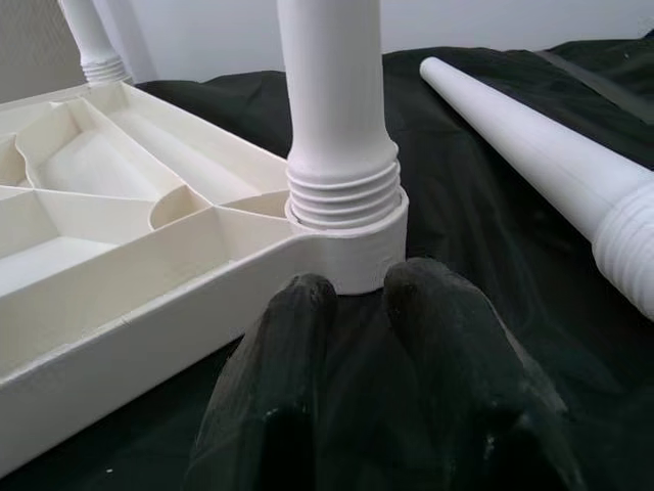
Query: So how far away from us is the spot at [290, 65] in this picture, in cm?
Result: 13.4
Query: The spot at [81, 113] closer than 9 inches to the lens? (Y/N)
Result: N
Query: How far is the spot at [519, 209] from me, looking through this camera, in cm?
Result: 20.9
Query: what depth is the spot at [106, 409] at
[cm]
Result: 12.9
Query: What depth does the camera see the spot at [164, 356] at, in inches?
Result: 5.2
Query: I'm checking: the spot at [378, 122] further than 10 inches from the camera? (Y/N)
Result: N
